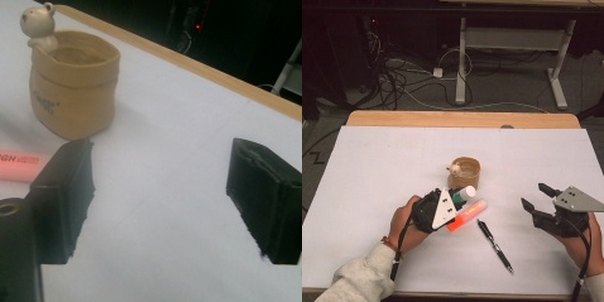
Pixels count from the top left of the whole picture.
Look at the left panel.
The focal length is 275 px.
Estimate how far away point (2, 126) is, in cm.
25.8
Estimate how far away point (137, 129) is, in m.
0.287
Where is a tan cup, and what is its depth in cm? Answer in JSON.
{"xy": [76, 88], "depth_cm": 22.0}
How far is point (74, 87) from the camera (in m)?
0.218
